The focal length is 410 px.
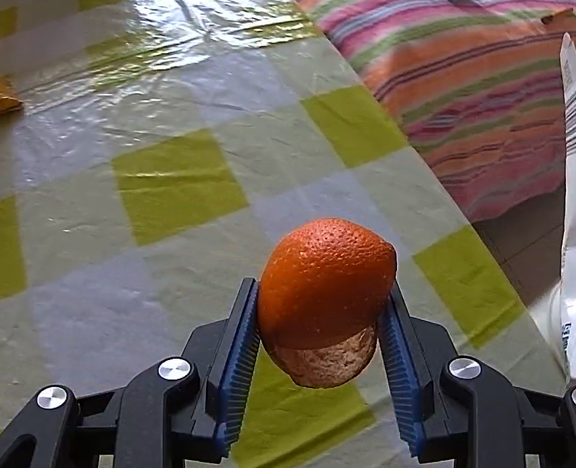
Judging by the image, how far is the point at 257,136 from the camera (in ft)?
0.710

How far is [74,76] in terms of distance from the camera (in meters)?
0.225

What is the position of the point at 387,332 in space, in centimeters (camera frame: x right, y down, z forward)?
(2.4, 2.5, 9.7)

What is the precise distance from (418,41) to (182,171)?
216mm

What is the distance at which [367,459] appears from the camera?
5.61 inches

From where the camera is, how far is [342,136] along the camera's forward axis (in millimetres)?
224

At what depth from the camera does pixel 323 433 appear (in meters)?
0.147

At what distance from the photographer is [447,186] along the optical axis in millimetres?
447

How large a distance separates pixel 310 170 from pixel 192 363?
144mm

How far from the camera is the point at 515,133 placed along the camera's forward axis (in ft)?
1.415

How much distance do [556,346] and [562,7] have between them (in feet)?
1.526

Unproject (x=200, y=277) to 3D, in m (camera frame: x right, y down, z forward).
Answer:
(-0.037, 0.019, 0.174)

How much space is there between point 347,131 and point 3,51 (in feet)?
0.856

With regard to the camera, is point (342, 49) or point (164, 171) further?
point (342, 49)

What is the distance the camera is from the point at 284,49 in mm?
258

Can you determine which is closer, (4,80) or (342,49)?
(4,80)

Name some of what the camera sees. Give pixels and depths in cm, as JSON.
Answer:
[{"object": "orange peel", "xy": [326, 289], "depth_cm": 10.0}, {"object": "green-checked tablecloth", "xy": [153, 169], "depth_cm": 19.8}]

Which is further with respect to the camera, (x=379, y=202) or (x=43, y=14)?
(x=43, y=14)
